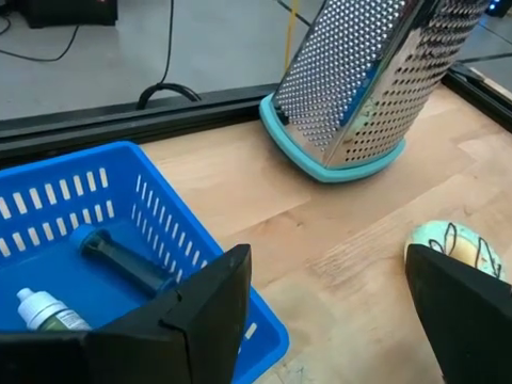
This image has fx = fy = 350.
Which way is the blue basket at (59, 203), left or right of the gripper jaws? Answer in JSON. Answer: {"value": "left"}
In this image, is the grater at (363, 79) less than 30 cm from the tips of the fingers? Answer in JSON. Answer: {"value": true}
